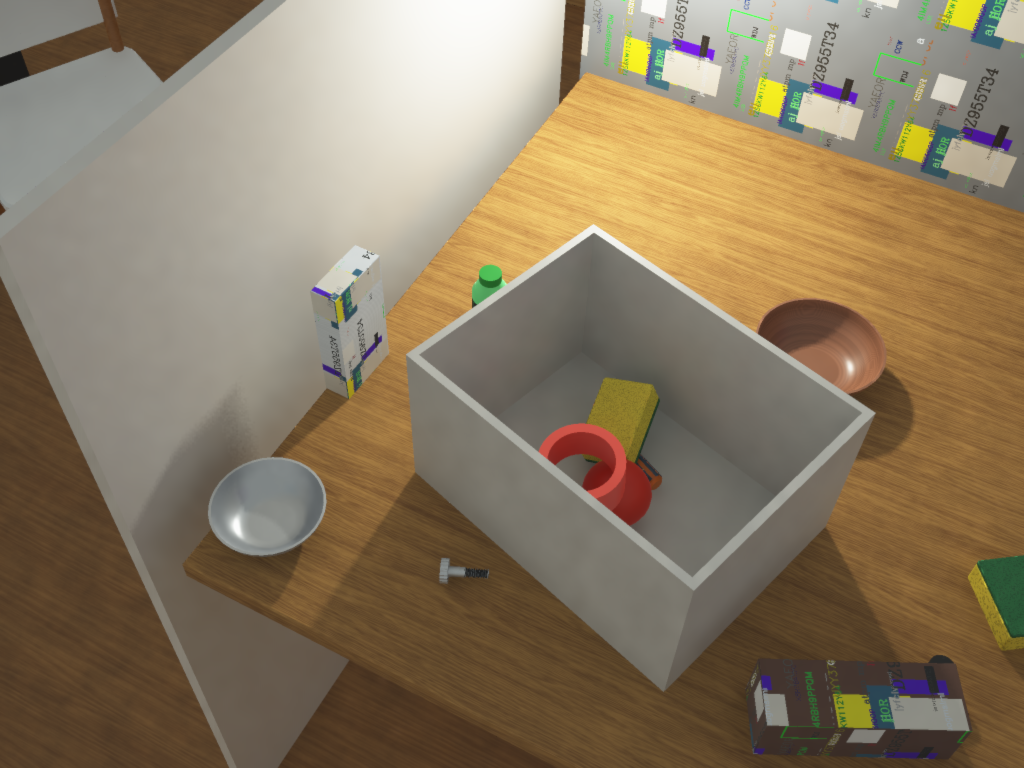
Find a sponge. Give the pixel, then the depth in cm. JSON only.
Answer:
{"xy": [624, 414], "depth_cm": 135.3}

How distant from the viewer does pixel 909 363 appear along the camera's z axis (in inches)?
59.30

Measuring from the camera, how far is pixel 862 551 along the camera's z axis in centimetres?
131.7

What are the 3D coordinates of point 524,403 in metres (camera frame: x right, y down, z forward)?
(0.016, 0.025, 1.444)

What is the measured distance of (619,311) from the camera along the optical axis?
138.7cm

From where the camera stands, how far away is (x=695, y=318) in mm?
1285

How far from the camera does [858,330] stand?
58.89 inches

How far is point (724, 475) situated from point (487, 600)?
0.338 metres

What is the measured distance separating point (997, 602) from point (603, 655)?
440 mm

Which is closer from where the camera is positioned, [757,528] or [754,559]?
[757,528]

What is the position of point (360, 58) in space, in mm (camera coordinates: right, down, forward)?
(-180, -388, 1332)

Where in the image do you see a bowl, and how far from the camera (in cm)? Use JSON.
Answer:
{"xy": [267, 506], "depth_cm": 133.4}

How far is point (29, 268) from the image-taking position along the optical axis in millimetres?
964

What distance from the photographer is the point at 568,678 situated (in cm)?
120.7

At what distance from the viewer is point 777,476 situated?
4.385ft

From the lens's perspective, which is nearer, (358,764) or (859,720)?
(859,720)

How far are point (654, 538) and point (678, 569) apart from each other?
275 millimetres

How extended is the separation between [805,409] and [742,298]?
1.234 feet

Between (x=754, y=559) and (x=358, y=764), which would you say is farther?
(x=358, y=764)
